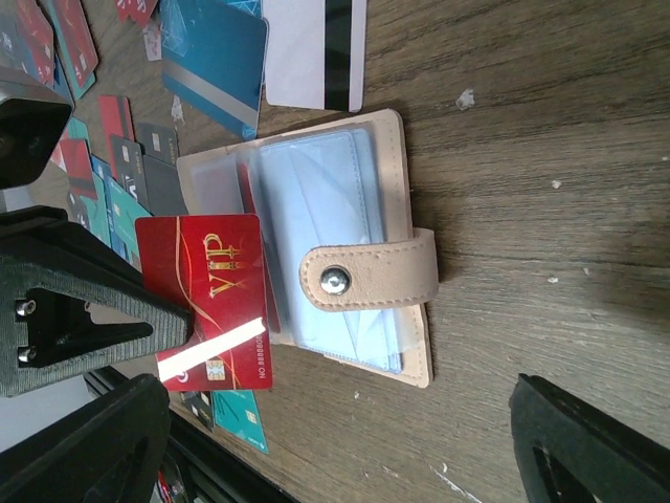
To push the blue card seen at column 215, row 42 away from the gripper, which side of it should your hand go on, right or left, as seen from the camera?
A. left
B. right
B
If an ultrasonic sensor beside the lens pinged both, which echo would return last: the red card seen at column 201, row 261 or the black card seen at column 157, row 138?
A. the red card
B. the black card
B
Would you need to subtract from the blue card seen at column 215, row 42's x-coordinate to reach the centre's x?
A. no
B. yes
A
